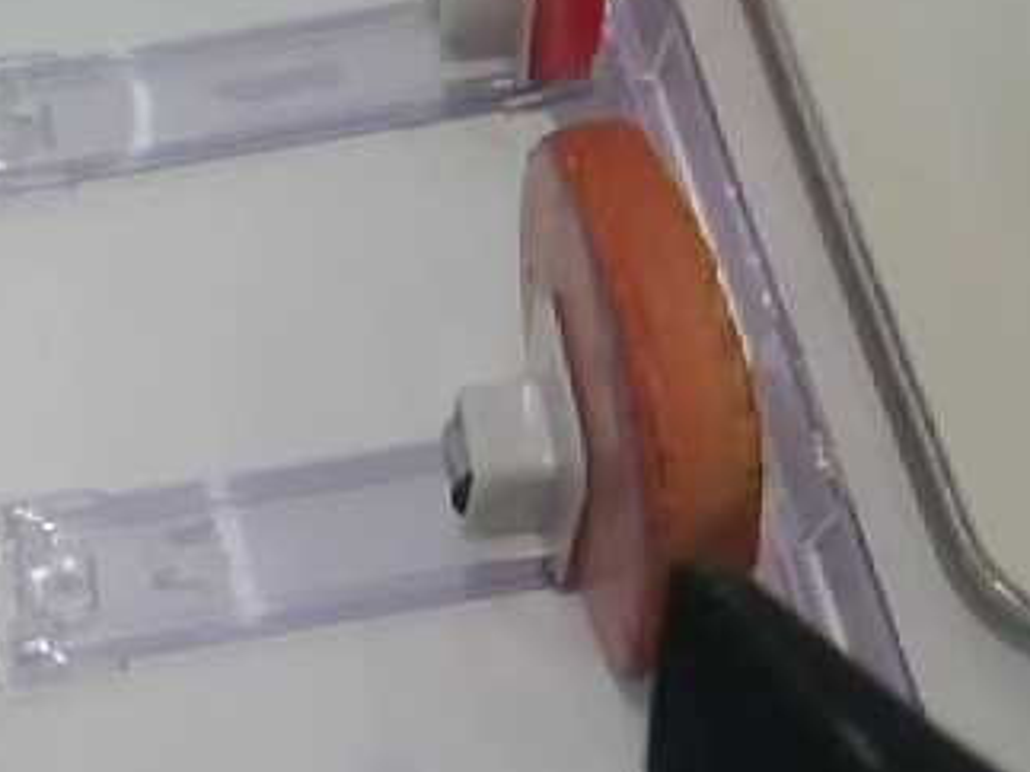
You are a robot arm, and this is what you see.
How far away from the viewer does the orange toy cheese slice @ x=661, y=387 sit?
Approximately 0.231 m.
